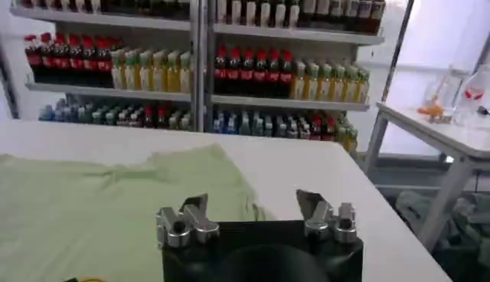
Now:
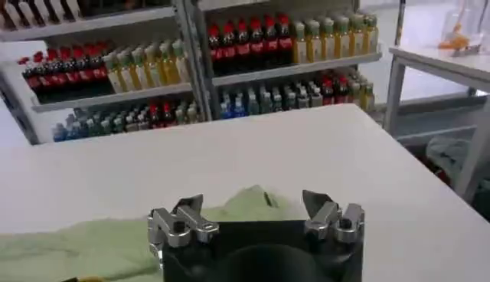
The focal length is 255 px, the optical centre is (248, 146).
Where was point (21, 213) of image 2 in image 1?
[8, 182]
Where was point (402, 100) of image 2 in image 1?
[380, 151]
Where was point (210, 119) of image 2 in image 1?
[201, 132]
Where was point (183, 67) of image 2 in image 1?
[186, 78]
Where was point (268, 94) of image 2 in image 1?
[261, 121]
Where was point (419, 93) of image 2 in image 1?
[395, 149]
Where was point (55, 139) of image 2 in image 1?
[40, 119]
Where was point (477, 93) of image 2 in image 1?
[447, 159]
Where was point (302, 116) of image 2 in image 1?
[292, 145]
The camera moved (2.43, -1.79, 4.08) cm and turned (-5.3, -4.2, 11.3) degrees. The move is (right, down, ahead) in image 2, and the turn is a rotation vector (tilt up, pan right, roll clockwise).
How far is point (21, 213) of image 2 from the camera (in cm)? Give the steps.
Match in image 1: (8, 182)
Lens distortion: small
With the camera's turn undone = (8, 182) rotated by (5.3, 4.2, -11.3) degrees = (53, 198)
Parallax in x = 53 - 21 = 32 px
Pixels from centre = 53 - 248 = -195 px
Depth = (focal length · move right - pixels from centre · move ahead) / parallax = (255 · 2.43 - (-195) · 4.08) / 32 = (619.65 - (-795.6)) / 32 = 1415.25 / 32 = 44.2 cm
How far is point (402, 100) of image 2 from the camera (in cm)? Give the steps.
Match in image 1: (380, 151)
Lens distortion: small
With the camera's turn undone = (380, 151) rotated by (5.3, 4.2, -11.3) degrees = (402, 98)
Parallax in y = 98 - 100 = -2 px, too small to triangulate
Estimated depth ≈ 217.5 cm
